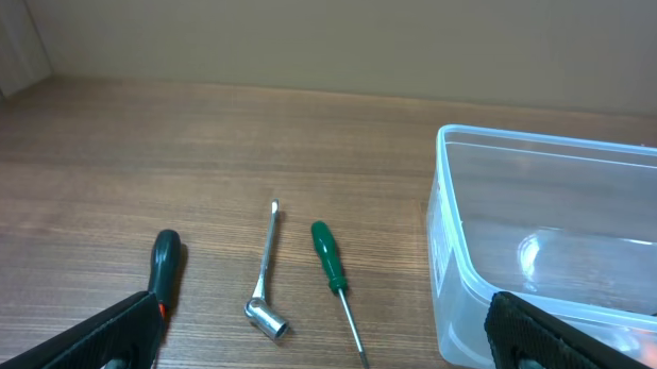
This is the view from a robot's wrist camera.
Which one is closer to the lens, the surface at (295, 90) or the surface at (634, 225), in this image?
The surface at (634, 225)

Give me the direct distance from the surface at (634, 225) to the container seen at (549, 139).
Roughly 13.9 centimetres

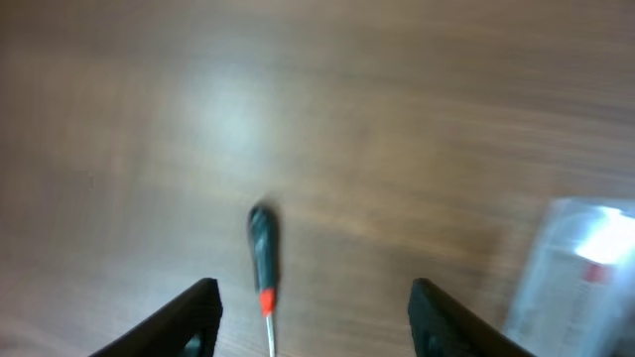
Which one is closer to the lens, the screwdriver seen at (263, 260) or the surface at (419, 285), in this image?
The surface at (419, 285)

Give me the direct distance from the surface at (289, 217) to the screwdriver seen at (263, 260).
Roughly 4.5 centimetres

